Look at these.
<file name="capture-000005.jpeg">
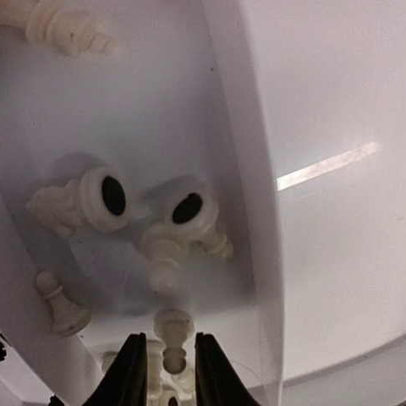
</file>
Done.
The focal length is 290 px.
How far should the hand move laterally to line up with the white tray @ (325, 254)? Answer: 5.8 cm to the right.
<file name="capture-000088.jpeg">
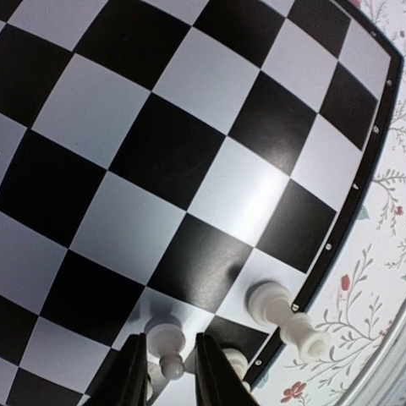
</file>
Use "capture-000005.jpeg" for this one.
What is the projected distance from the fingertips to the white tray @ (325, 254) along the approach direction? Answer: 1.6 cm.
